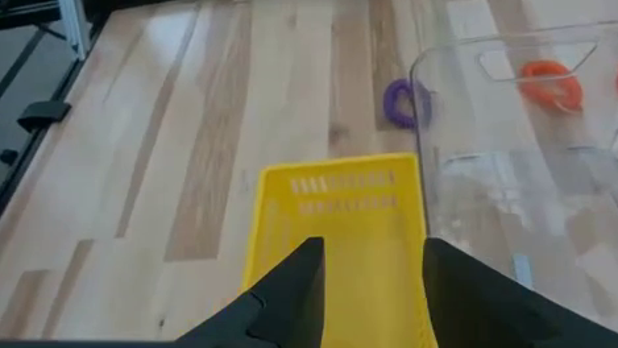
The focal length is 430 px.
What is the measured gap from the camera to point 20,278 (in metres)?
0.372

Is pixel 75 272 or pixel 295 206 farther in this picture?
pixel 75 272

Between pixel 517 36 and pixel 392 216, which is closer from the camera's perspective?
pixel 392 216

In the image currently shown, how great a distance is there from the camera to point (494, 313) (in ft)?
0.216

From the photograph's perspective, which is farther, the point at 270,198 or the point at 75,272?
the point at 75,272

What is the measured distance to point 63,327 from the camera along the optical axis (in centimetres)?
33.4

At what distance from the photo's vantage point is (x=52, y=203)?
418 millimetres

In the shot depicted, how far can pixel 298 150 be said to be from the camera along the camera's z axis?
0.389m

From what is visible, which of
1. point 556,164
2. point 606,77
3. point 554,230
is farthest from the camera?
point 606,77

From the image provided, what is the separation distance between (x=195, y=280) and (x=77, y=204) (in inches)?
6.27

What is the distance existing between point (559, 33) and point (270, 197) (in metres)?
0.328

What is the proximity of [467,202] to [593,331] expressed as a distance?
0.894 ft

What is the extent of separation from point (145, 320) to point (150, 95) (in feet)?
0.859

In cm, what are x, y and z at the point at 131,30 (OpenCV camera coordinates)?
(-23.5, -19.0, 58.3)

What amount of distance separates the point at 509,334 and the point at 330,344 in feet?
0.762

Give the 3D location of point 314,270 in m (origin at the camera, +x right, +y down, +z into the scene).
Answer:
(0.001, 0.019, 0.085)

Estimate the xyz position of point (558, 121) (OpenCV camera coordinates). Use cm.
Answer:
(20.8, -4.3, 34.3)

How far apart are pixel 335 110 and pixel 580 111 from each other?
213 millimetres

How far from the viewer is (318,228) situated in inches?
13.06

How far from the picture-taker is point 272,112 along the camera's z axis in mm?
427

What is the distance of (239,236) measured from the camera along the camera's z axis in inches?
13.70

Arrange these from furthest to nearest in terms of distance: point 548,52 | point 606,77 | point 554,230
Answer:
1. point 548,52
2. point 606,77
3. point 554,230

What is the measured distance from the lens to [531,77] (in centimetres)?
37.9
